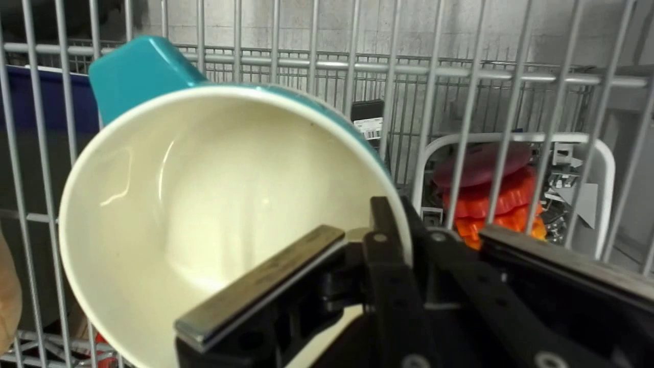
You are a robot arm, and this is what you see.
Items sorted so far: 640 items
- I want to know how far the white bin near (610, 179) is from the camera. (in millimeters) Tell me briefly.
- 578 mm or so.
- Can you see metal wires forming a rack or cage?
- Yes, metal wires run across much of the view.
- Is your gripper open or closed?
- Open
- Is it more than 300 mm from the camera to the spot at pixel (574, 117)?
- yes
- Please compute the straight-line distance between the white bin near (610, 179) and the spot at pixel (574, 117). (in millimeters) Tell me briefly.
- About 170 mm apart.
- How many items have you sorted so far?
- 640 items
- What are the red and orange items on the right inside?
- A white-rimmed container
